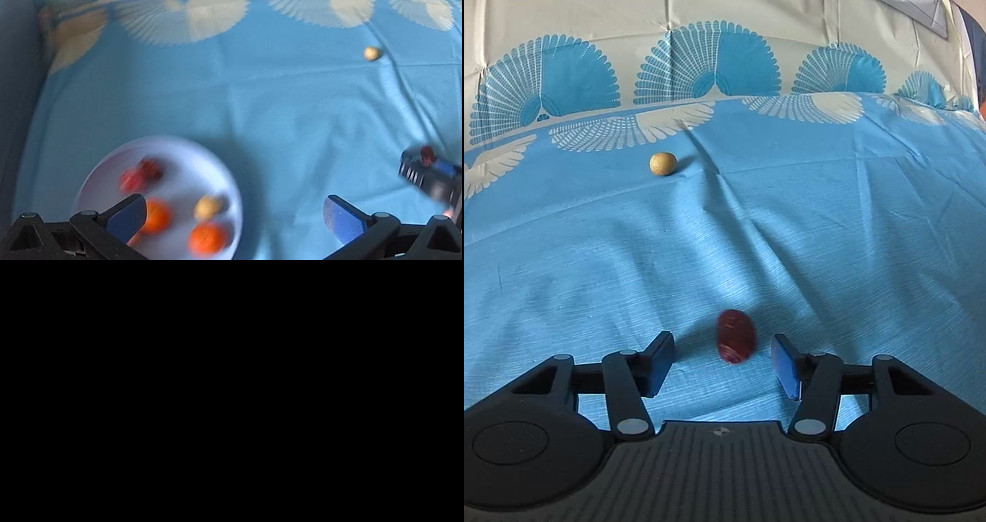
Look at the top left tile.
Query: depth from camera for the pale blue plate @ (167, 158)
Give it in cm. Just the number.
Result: 32.0
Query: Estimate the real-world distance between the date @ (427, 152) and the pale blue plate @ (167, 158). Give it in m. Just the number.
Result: 0.341
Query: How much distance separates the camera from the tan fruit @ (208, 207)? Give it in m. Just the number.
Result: 0.279
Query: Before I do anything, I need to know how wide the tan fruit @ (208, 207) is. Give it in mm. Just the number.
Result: 24
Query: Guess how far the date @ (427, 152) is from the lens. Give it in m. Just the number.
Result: 0.304
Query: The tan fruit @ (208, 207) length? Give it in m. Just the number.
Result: 0.034
